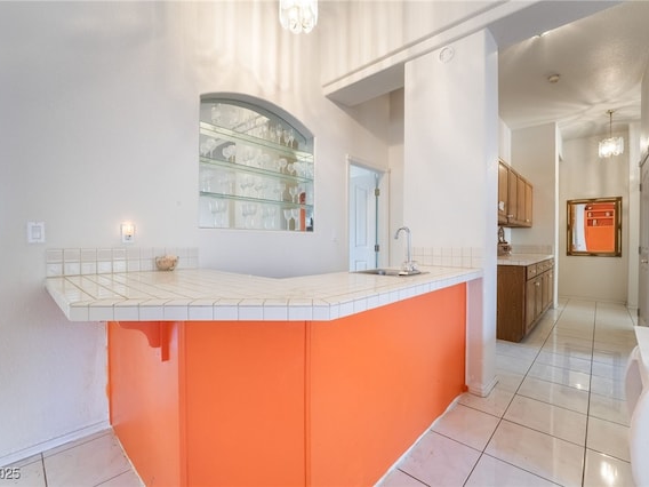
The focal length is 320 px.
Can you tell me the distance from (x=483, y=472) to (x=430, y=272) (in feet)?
3.36

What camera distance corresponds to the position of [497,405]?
215 centimetres

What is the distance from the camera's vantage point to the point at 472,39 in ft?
7.44

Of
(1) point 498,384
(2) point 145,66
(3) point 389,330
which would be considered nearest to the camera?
(3) point 389,330

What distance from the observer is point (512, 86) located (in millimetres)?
3979

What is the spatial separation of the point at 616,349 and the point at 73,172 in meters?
4.84

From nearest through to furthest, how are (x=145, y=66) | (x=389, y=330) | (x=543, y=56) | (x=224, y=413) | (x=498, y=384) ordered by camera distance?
(x=224, y=413) → (x=389, y=330) → (x=145, y=66) → (x=498, y=384) → (x=543, y=56)

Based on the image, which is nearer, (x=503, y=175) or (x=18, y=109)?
(x=18, y=109)

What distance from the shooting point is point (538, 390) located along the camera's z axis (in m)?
2.36

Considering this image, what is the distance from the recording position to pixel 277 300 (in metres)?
1.01

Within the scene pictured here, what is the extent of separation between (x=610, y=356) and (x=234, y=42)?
4.36 m

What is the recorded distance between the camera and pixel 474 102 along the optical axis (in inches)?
89.1

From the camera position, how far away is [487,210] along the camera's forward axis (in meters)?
2.25

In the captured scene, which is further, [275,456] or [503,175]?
[503,175]

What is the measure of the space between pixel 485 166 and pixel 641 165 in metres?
3.38

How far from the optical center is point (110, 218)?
6.20 feet

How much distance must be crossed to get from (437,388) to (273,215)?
188 cm

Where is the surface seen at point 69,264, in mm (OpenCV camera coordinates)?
(-1408, 116, 1741)

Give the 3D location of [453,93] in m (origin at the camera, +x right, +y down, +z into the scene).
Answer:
(0.95, -1.11, 2.36)

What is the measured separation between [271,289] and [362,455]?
85 centimetres

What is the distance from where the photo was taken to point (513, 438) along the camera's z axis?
5.87ft

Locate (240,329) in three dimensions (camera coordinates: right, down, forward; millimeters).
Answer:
(-306, 313, 1157)

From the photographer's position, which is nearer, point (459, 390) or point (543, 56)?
point (459, 390)
